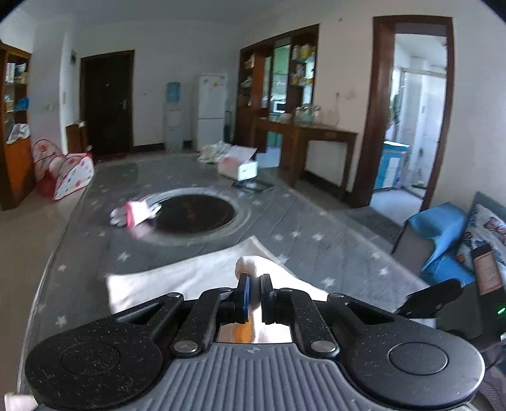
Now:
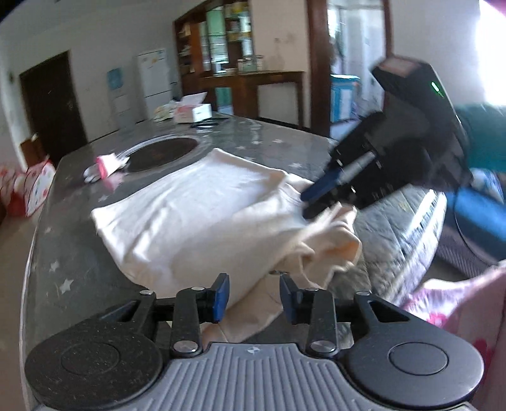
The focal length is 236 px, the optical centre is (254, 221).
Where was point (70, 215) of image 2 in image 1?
[87, 260]
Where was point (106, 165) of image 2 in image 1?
[134, 214]
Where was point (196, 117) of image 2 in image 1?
[241, 175]
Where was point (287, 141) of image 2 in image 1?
[326, 240]
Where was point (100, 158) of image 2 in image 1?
[130, 204]
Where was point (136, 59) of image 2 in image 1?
[197, 78]
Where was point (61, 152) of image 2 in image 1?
[104, 149]
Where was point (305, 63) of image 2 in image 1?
[361, 124]
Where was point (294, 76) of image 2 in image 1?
[348, 136]
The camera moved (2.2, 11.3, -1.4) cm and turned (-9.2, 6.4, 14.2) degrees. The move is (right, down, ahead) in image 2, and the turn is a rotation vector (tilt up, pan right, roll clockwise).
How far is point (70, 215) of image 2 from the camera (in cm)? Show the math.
In image 1: (87, 260)
Lens distortion: too large to triangulate
Estimated depth ≈ 35.7 cm
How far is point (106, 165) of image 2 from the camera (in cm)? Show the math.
In image 1: (134, 214)
Lens distortion: too large to triangulate
Estimated depth ≈ 45.8 cm
